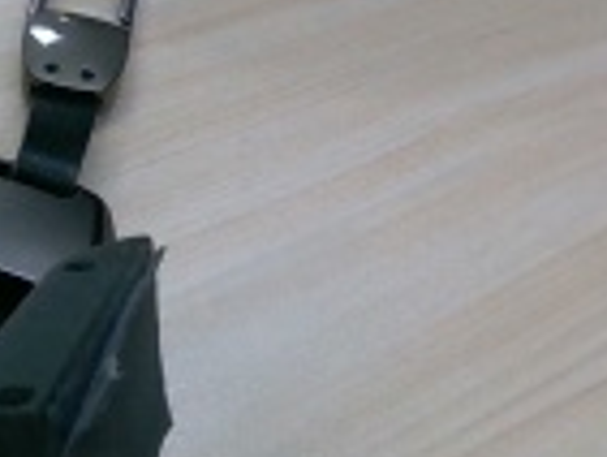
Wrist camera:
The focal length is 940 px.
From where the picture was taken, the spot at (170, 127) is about 7.6 in away.
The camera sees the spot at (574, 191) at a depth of 8.5 in.
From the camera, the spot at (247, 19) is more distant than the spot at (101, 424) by 5.3 in.
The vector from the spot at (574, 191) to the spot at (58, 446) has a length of 6.6 in.
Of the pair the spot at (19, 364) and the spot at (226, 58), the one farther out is the spot at (226, 58).
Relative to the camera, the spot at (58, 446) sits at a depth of 2.8 in.
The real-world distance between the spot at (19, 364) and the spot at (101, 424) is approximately 0.3 in.
